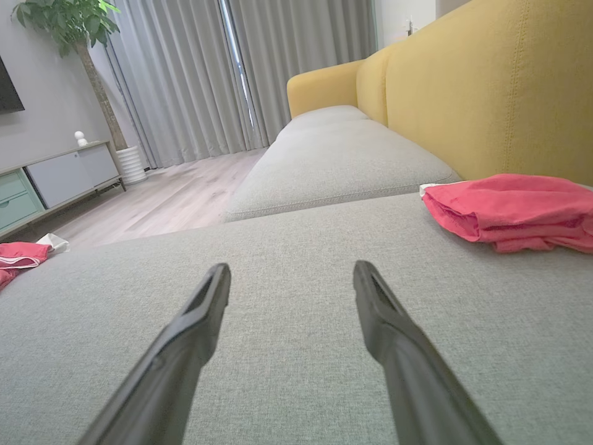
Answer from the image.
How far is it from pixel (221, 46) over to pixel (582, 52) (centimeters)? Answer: Around 360.4 cm.
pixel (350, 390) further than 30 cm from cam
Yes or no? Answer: No.
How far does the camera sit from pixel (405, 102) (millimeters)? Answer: Around 1204 mm.
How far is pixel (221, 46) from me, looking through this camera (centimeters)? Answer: Around 343.4 cm.
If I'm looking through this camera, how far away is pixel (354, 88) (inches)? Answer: Around 105.0 in.
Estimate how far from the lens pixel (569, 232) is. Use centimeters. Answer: Around 26.3 cm.
